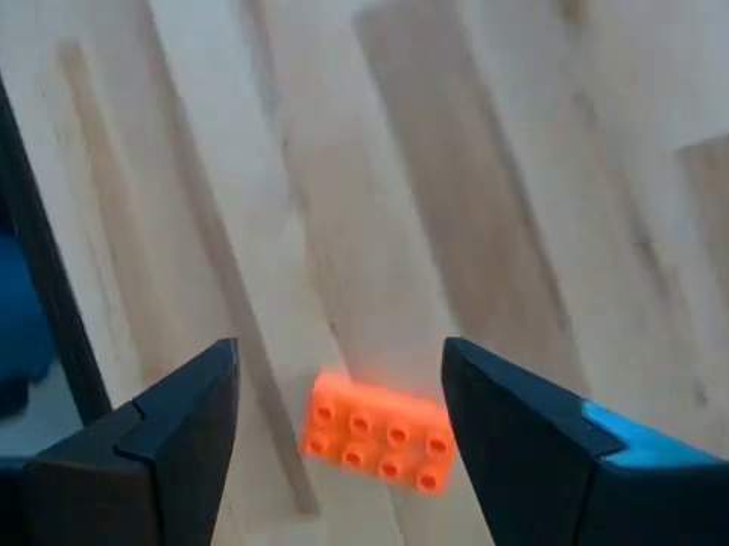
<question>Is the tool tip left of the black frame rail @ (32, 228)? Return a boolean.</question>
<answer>false</answer>
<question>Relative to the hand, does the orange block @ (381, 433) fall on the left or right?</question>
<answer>right</answer>
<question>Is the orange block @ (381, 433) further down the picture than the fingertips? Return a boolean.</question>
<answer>true</answer>
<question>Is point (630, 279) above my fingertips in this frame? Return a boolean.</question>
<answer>true</answer>
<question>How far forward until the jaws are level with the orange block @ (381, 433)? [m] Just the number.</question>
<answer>0.074</answer>
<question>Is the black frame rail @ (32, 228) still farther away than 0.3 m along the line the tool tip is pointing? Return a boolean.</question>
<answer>false</answer>
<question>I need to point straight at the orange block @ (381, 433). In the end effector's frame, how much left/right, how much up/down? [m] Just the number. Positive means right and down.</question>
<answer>[0.023, 0.080]</answer>
